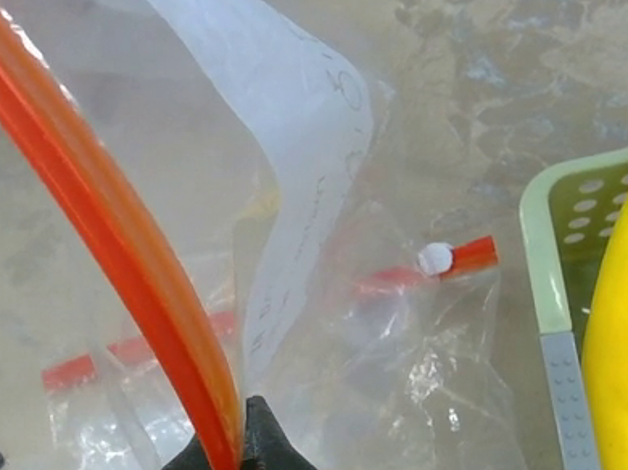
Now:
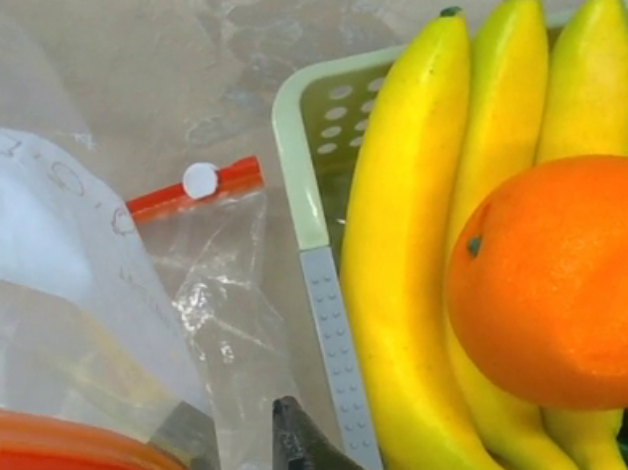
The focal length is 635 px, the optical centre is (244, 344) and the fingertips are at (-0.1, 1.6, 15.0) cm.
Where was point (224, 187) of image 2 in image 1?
[458, 264]
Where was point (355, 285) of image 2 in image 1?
[597, 369]
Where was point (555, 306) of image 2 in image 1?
out of view
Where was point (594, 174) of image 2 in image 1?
out of view
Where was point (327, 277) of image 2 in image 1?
[568, 361]
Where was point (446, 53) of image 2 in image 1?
out of view
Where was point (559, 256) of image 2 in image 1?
out of view
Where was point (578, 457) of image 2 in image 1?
out of view
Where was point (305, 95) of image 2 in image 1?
[554, 189]
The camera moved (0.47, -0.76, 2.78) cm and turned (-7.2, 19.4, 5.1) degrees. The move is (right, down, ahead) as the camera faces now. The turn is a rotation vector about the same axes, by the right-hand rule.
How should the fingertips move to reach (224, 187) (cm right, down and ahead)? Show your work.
In image 1: (458, 264)
Lens distortion: small
Corrected for the turn = (458, 264) rotated by (7.2, -19.4, -5.1) degrees = (227, 178)
Parallax in y = 178 - 187 = -9 px, too small to triangulate
Estimated depth ≈ 27.7 cm
Right of the camera = (x - centre x) · depth / focal length = (224 - 244) · 27.7 / 635 = -0.9 cm
Down from the camera = (y - centre y) · depth / focal length = (187 - 344) · 27.7 / 635 = -6.8 cm
From the fingertips = (right, down, depth) - fingertips = (-0.9, -6.8, 27.7) - (-0.1, 1.6, 15.0) = (-0.8, -8.4, 12.7) cm
Between the fingers? no
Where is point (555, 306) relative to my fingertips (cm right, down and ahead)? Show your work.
In image 1: out of view, so can't triangulate
Estimated depth ≈ 17.0 cm
Right of the camera = (x - centre x) · depth / focal length = (555 - 244) · 17.0 / 635 = 8.3 cm
Down from the camera = (y - centre y) · depth / focal length = (306 - 344) · 17.0 / 635 = -1.0 cm
From the fingertips = (right, down, depth) - fingertips = (8.3, -1.0, 17.0) - (-0.1, 1.6, 15.0) = (8.4, -2.6, 2.0) cm
Between the fingers? no
